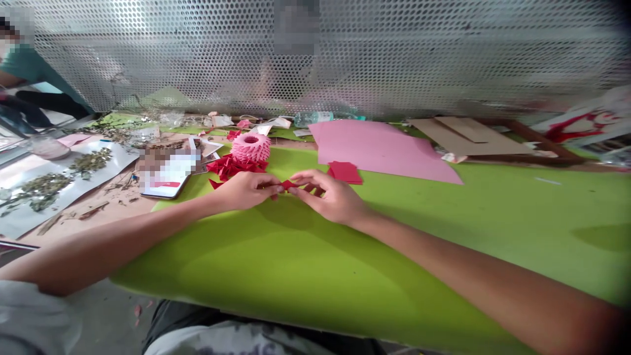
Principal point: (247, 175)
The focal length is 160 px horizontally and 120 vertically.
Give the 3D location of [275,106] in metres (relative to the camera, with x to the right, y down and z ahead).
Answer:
(0.114, -0.374, 0.643)

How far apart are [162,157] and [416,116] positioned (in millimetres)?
813

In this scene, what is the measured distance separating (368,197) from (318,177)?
0.508ft

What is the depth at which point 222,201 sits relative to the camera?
228mm

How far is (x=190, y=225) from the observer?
9.34 inches

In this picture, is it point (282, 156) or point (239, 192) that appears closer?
point (239, 192)

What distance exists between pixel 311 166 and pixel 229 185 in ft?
0.765

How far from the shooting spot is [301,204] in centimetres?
27.7

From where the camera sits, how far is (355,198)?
234 millimetres

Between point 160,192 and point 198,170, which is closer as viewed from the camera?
point 160,192

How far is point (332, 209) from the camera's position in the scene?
226 millimetres

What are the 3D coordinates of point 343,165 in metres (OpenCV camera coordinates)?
(0.230, -0.030, 0.375)

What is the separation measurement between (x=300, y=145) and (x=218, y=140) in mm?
246

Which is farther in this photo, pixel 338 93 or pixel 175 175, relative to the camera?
pixel 338 93

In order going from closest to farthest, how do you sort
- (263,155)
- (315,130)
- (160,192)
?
(160,192) < (263,155) < (315,130)

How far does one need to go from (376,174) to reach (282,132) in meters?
0.284

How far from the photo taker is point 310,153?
0.421 meters

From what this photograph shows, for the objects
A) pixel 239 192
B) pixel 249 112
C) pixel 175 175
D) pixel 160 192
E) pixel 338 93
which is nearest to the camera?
pixel 239 192

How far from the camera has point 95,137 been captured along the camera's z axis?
18.84 inches

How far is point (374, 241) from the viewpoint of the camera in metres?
0.238

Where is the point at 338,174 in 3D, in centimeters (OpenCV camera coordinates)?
(20.3, -0.2, 35.0)

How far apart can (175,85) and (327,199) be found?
1015 mm

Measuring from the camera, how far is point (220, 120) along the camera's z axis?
51.7 centimetres
